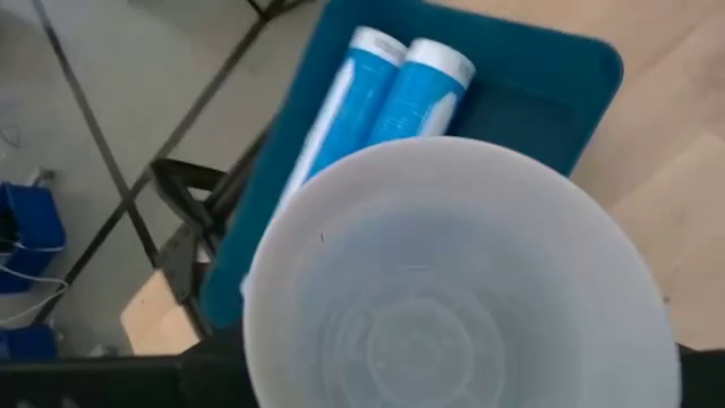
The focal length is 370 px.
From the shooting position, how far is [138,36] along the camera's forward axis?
1853 mm

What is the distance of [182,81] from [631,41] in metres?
1.82

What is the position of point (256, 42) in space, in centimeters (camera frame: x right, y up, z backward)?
(-44.4, 67.4, -148.9)

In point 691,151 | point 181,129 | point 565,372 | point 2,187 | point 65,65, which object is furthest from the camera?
point 65,65

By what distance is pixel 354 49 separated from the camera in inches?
10.05

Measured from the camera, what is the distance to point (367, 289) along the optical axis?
7.4 cm

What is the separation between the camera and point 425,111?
23.1 centimetres

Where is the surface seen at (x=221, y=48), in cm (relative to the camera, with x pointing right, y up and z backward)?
(-62.3, 69.1, -157.8)

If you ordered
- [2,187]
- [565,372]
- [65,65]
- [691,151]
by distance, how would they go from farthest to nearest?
[65,65] > [2,187] > [691,151] > [565,372]

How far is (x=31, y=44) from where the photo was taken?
7.634 feet

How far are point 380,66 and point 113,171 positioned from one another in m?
1.99

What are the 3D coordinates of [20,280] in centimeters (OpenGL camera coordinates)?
(-177.3, -37.4, -187.0)

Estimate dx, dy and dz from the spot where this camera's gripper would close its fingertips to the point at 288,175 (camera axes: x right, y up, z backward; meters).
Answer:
(-0.066, 0.043, -0.157)

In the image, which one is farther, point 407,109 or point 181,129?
point 181,129

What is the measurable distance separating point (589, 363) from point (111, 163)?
2209mm

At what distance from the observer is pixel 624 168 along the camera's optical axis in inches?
8.63

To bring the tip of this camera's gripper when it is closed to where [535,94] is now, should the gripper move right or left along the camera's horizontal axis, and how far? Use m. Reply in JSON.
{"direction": "right", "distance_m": 0.102}

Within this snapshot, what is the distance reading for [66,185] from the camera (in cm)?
196.1

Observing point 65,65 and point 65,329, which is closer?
point 65,329

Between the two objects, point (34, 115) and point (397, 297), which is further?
point (34, 115)

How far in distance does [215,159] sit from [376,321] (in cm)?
159.3

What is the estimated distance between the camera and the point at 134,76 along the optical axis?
1832 millimetres

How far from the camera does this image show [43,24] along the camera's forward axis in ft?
7.54

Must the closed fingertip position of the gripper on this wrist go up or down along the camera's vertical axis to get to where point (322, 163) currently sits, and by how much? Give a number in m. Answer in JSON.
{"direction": "up", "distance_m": 0.049}

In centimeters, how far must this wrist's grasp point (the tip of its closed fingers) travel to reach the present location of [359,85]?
17.2

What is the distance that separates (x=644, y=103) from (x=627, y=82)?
1.7cm

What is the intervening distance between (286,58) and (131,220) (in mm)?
1010
